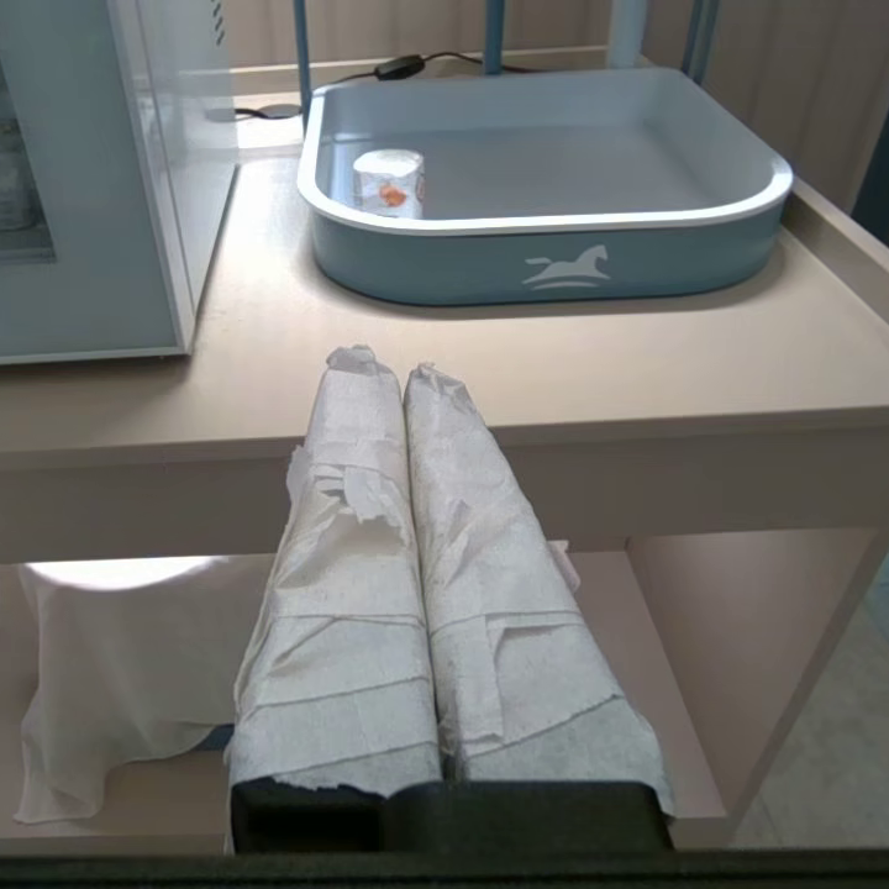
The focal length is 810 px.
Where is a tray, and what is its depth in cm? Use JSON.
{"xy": [604, 187], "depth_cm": 67.9}
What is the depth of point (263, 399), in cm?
47.8
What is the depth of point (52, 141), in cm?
41.7
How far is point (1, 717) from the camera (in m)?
0.883
